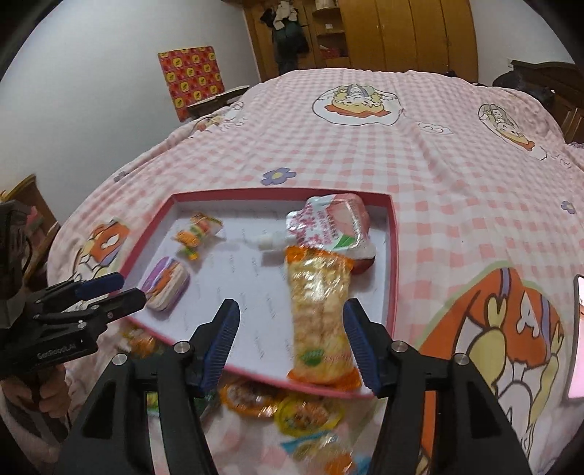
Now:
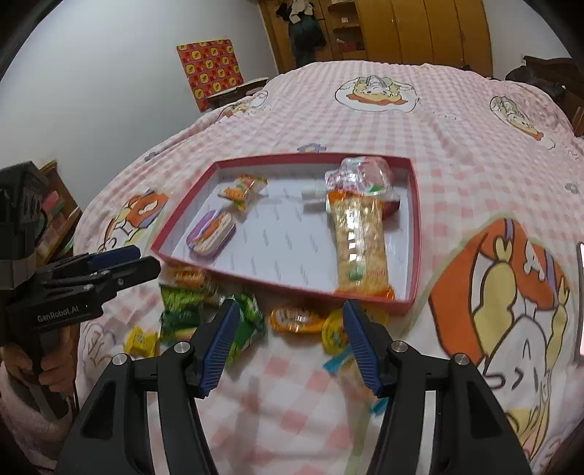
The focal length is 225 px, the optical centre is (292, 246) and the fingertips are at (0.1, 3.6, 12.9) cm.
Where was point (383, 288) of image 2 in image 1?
[344, 373]
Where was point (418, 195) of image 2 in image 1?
[397, 241]
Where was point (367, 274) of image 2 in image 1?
[325, 359]
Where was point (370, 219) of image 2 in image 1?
[333, 287]
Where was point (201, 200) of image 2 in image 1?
[158, 239]
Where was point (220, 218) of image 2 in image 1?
[172, 268]
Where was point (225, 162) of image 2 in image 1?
[182, 195]
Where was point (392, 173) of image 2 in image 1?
[367, 214]
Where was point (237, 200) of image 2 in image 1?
[190, 247]
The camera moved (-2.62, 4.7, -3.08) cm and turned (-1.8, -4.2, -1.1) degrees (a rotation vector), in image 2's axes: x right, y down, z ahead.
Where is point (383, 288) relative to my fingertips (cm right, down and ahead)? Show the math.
Same point in image 1: (344, 373)
Lens distortion: too large to triangulate
Estimated depth ≈ 15.5 cm
Right of the camera ≈ 6.7 cm
Down from the camera ≈ 3.1 cm
From the fingertips = (right, down, depth) - fingertips = (6.7, 3.1, 15.5) - (0.1, 3.6, 12.9) = (6.6, -0.5, 2.6) cm
Between the fingers? no
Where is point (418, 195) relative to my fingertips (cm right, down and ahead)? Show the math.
Same point in image 1: (397, 241)
Lens distortion: too large to triangulate
Estimated depth ≈ 18.1 cm
Right of the camera ≈ 11.6 cm
Down from the camera ≈ -4.7 cm
From the fingertips = (right, down, depth) - fingertips = (11.6, -4.7, 18.1) - (0.1, 3.6, 12.9) = (11.5, -8.3, 5.2) cm
Between the fingers? no
